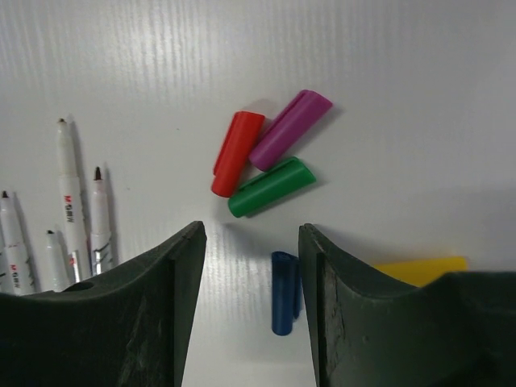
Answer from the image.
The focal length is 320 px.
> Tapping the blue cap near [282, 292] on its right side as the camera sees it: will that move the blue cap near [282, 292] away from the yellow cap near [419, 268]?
yes
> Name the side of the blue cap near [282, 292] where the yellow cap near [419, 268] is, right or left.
right
